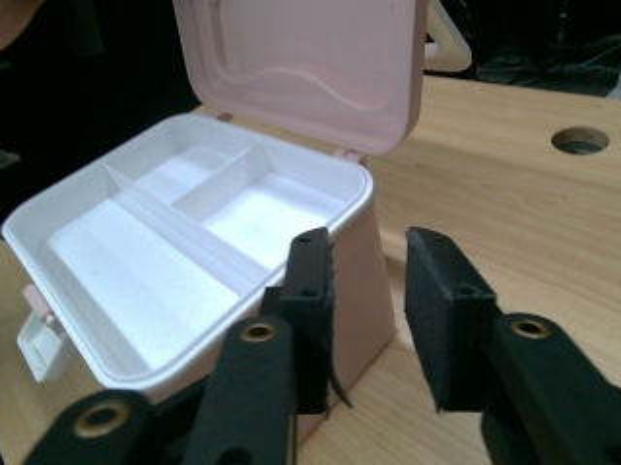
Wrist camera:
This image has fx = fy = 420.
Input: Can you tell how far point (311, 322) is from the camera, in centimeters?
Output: 7.4 cm
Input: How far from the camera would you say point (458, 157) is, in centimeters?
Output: 42.7 cm
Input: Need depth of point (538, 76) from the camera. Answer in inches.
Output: 68.4 in
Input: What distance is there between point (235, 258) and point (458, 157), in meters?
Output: 0.294 m
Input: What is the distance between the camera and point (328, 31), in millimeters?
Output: 248 mm
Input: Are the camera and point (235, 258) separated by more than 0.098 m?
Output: yep
